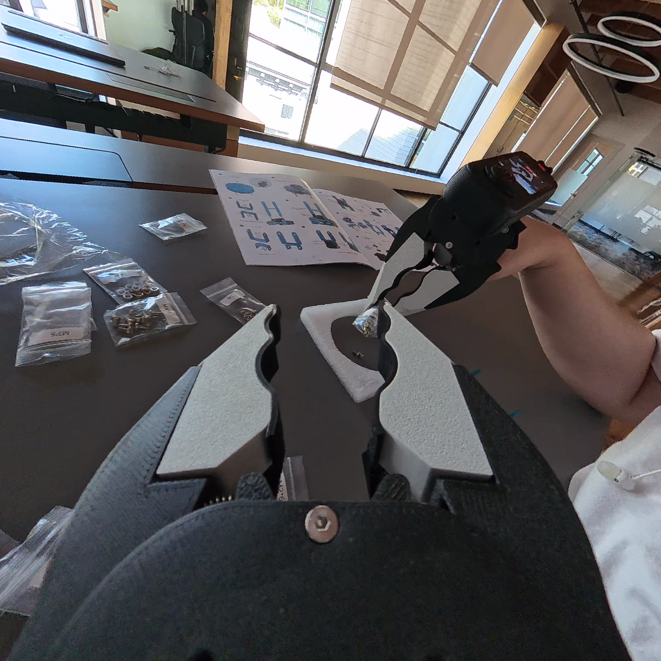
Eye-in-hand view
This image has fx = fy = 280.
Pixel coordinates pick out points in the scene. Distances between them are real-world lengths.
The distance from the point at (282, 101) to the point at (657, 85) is 6.73 m.
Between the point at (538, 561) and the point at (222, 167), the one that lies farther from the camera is the point at (222, 167).
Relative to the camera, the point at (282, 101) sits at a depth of 3.28 m.
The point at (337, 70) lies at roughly 3.31 m from the camera.
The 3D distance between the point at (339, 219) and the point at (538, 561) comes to 0.55 m.
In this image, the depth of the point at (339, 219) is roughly 0.53 m.
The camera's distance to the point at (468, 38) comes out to 3.86 m.
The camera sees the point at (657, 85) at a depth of 4.89 m.
